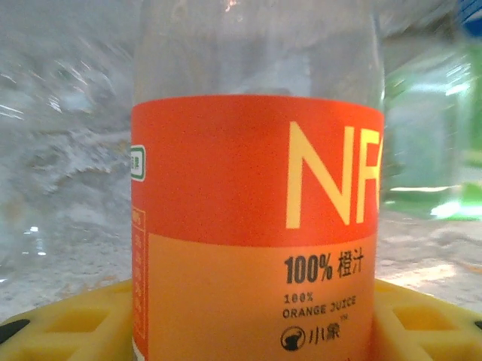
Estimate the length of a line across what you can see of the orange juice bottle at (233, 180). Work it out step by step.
True span ≈ 5.2 cm
Endpoints: (132, 180), (379, 180)
Span in the image = 379 - 132 = 247 px
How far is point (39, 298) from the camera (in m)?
0.138
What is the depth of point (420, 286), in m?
0.140
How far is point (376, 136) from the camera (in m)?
0.061
